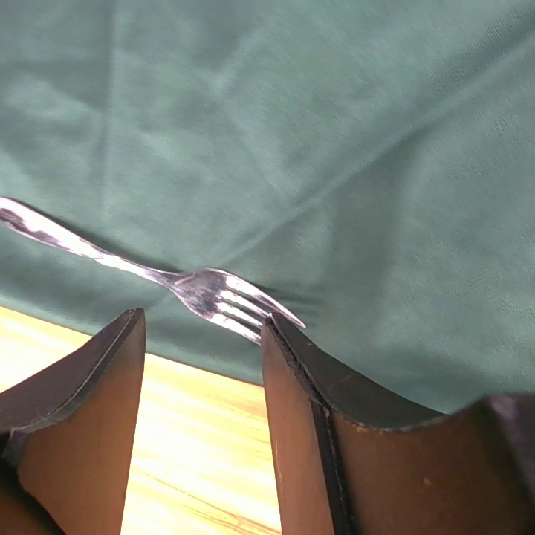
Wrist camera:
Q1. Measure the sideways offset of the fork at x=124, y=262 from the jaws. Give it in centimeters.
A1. Estimate: 3.6 centimeters left.

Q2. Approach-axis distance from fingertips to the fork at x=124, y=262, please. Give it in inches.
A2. The fork at x=124, y=262: 2.4 inches.

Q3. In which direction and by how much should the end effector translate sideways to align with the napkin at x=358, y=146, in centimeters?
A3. 6.0 centimeters right, approximately.

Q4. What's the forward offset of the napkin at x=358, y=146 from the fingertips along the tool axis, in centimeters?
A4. Approximately 6.9 centimeters.

